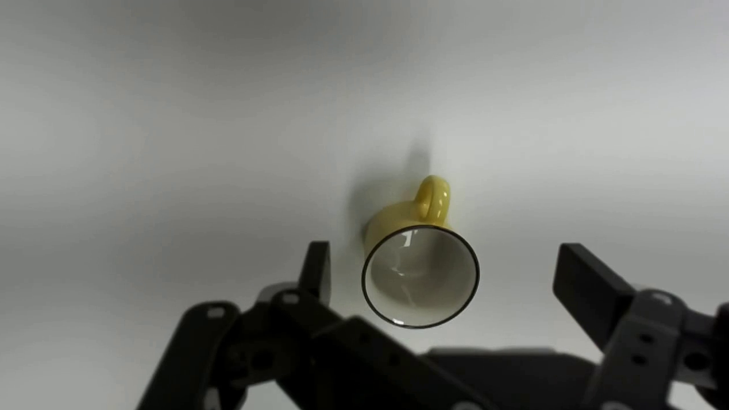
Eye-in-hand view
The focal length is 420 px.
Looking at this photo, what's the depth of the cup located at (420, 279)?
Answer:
About 0.422 meters.
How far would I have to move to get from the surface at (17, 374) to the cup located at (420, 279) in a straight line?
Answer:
Just about 0.451 meters.
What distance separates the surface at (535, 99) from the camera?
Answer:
It's about 0.380 meters away.
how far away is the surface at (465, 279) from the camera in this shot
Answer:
That's 0.372 meters.
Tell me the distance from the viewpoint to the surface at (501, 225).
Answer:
I'd estimate 0.421 meters.
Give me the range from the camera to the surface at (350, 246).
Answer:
Looks like 0.423 meters.
